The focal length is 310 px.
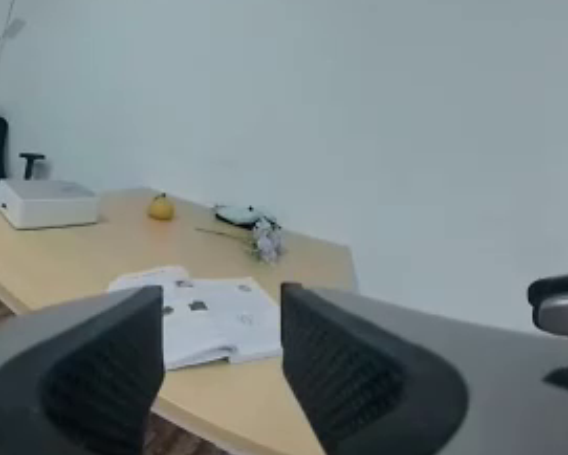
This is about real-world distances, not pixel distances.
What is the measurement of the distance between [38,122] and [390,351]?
2.23 meters

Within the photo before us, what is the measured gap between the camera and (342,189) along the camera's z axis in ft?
4.22

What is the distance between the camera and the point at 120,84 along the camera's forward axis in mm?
1378

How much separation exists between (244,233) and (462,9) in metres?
1.25

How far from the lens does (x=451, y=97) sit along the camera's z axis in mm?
1132

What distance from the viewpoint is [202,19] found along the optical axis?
1.23 metres

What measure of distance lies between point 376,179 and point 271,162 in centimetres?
42.7

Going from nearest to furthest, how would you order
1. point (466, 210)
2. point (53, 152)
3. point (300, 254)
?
point (300, 254)
point (466, 210)
point (53, 152)

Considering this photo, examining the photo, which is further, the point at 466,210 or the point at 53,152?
the point at 53,152

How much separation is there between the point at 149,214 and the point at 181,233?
160 mm

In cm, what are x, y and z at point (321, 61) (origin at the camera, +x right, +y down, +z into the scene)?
(17.7, -66.1, 118.6)

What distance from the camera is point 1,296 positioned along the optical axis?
0.47 meters

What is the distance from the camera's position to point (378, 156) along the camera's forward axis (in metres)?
1.23

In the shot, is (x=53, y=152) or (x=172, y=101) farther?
(x=53, y=152)

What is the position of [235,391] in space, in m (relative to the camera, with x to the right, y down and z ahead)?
(-0.062, 0.241, 0.462)

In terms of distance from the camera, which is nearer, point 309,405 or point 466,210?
point 309,405

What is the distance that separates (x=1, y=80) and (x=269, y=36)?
204.8 centimetres

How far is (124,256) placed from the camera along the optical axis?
2.422 feet

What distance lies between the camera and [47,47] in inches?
56.11

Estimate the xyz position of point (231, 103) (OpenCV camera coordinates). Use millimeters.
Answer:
(-219, -534, 1292)

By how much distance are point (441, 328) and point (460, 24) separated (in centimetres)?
143.0

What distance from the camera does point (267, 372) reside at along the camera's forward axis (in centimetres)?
52.2

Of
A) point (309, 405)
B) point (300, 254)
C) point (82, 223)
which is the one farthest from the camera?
point (300, 254)
